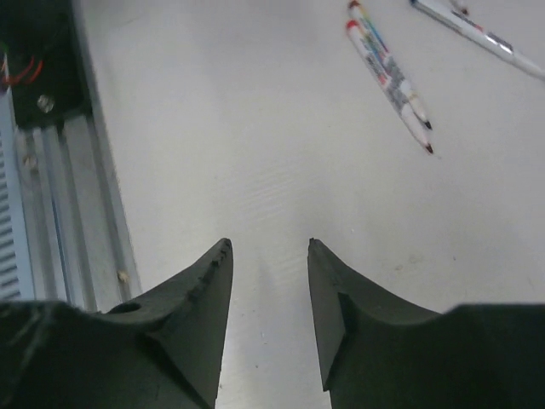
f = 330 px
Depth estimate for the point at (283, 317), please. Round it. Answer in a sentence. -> Along the camera's viewing axis, the point at (283, 317) is 24 centimetres out.
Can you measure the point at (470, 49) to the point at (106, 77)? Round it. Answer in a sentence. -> A straight line from the point at (470, 49) to the point at (106, 77) would be 32 centimetres long.
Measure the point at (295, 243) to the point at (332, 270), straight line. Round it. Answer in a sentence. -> In the real scene, the point at (295, 243) and the point at (332, 270) are separated by 15 centimetres, point to point.
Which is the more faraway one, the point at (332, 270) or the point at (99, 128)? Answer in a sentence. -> Of the point at (332, 270) and the point at (99, 128), the more distant from the viewpoint is the point at (99, 128).
